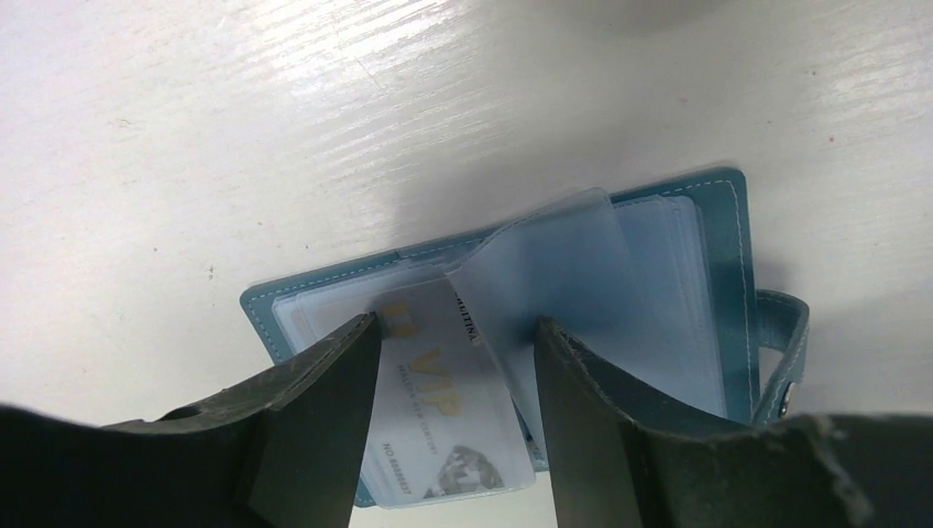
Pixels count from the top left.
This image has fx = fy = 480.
Seen in this image, does the gripper lie left or right of the card holder @ (649, 266)?
=> left
Would a person carrying the silvery credit card @ (445, 442) over to the card holder @ (649, 266) have to move it toward the right or the left side of the photo?
=> right
To place the card holder @ (649, 266) at the silvery credit card @ (445, 442), would a person move it down or up in the picture?
=> down
